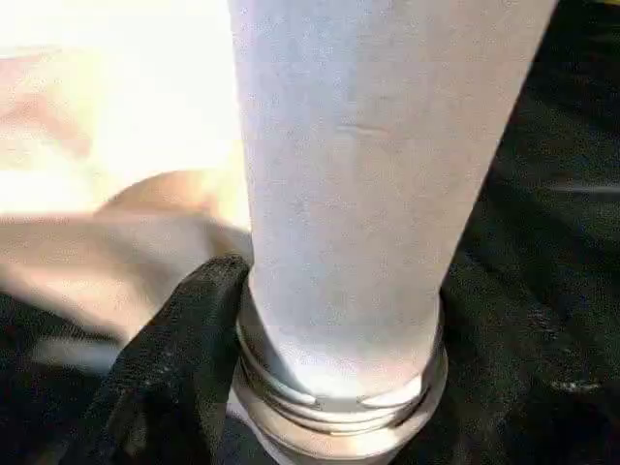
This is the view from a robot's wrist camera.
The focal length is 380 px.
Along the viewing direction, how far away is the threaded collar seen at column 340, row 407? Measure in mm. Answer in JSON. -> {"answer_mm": 84}
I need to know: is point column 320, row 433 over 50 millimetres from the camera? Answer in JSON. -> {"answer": true}
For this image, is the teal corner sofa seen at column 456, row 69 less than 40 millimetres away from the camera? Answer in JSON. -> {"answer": null}
